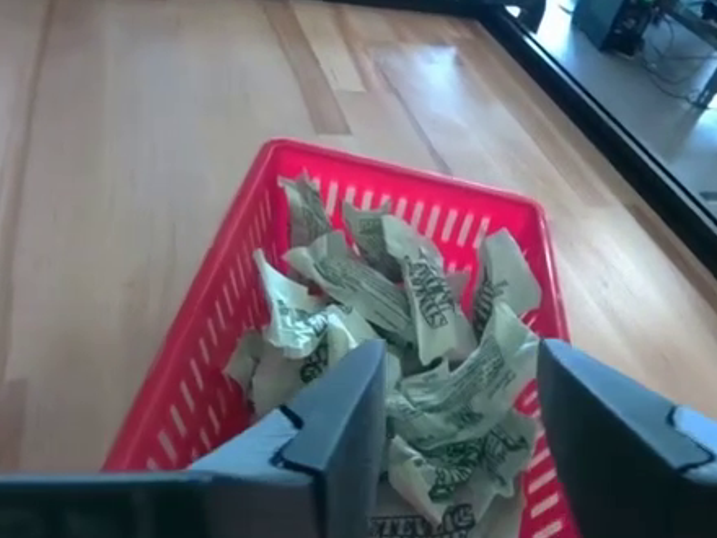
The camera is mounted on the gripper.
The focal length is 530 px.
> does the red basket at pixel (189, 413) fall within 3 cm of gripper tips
No.
